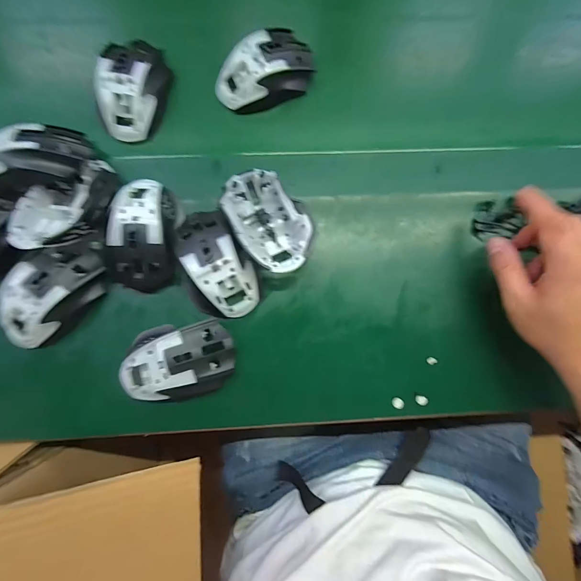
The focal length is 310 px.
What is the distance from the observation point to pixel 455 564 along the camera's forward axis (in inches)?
10.45

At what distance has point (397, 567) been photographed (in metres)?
0.268

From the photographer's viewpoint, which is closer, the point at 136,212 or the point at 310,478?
the point at 136,212

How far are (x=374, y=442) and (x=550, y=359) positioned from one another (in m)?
0.218

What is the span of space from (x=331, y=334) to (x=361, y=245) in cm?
10.6

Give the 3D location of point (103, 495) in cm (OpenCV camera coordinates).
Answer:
(-17.1, 18.7, 28.7)

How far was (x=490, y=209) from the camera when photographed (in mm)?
363

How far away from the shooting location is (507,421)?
436 mm

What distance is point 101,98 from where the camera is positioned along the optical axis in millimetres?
335

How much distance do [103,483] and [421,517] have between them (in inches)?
11.82

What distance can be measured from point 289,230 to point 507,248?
220 mm

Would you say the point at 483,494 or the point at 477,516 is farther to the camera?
the point at 483,494

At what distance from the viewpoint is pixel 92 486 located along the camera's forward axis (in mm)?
281

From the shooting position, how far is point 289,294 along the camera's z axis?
348 mm

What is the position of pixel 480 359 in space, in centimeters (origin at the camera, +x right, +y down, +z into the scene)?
(21.1, 7.6, 34.8)

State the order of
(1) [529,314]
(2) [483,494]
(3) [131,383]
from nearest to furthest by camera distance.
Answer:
(1) [529,314]
(3) [131,383]
(2) [483,494]

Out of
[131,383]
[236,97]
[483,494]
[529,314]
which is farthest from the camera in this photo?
[483,494]

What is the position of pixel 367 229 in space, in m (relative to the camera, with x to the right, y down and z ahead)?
(0.087, -0.070, 0.356)

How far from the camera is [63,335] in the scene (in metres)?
0.328

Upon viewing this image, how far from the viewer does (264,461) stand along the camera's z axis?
0.414 meters

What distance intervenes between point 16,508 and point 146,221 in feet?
0.874

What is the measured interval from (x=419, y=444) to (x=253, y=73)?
0.479 m

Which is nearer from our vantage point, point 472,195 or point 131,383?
point 131,383
